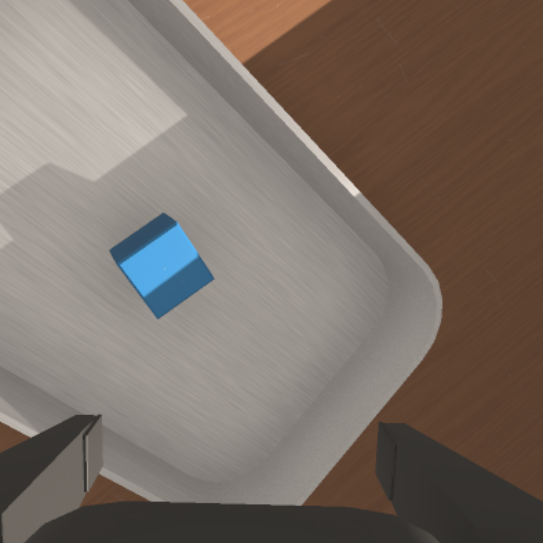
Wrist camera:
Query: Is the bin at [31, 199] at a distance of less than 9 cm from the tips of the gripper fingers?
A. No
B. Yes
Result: A
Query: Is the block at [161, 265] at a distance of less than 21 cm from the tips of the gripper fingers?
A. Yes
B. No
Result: A
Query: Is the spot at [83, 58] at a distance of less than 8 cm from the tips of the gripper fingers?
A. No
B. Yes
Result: A
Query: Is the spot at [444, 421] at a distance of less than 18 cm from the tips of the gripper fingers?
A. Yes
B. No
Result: B
